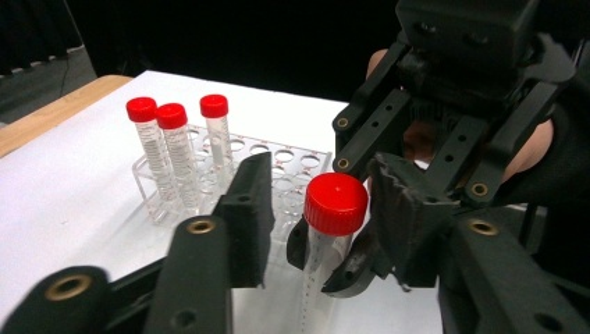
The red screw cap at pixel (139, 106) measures 1.9 centimeters across.
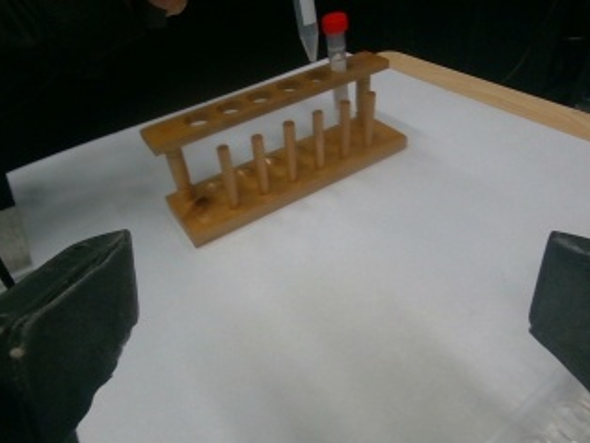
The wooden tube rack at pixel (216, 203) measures 10.4 centimeters across.
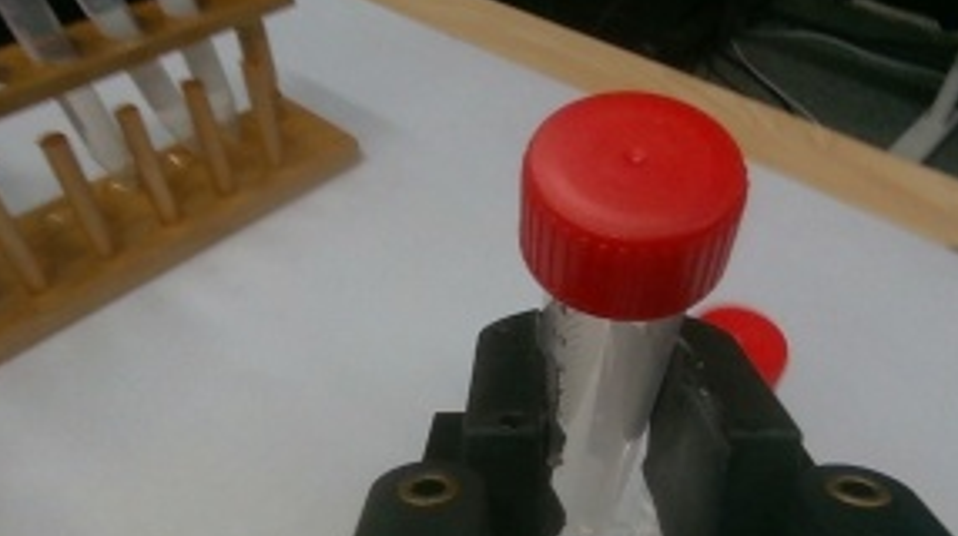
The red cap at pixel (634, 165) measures 1.6 centimeters across.
